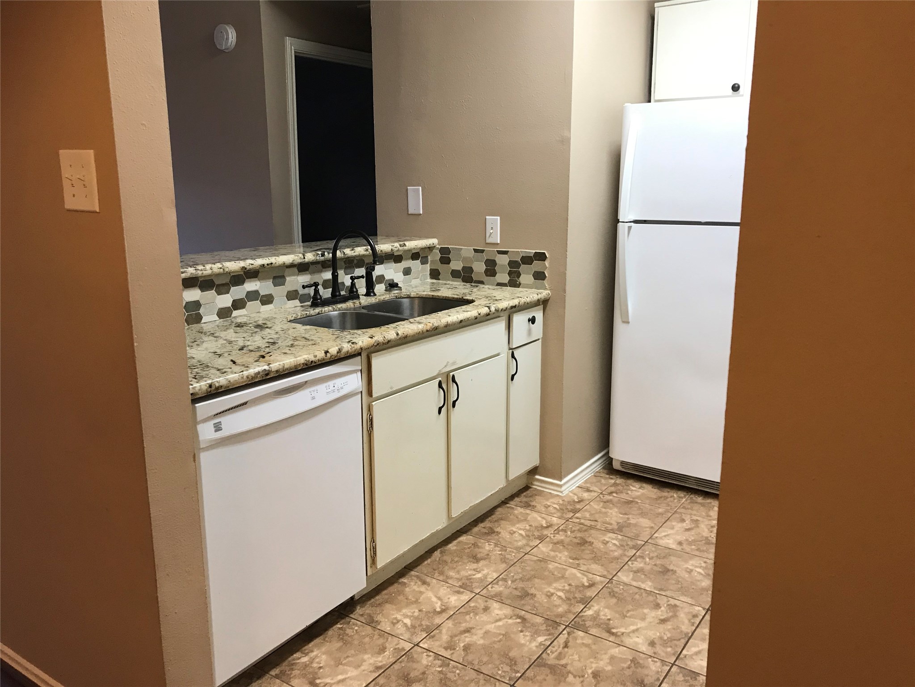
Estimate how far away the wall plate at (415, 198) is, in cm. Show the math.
Endpoints: (414, 186), (415, 214)
Real span ~ 13.3 cm
Span in pixels = sqrt((415 - 414)**2 + (214 - 186)**2) = 28 px
Focal length ~ 740 px
Depth = focal length * real span / span in pixels = 740 * 13.3 / 28 = 351.5 cm
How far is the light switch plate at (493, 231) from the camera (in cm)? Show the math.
Endpoints: (492, 216), (492, 243)
Real span ~ 11.8 cm
Span in pixels = 243 - 216 = 27 px
Depth = focal length * real span / span in pixels = 740 * 11.8 / 27 = 323.4 cm
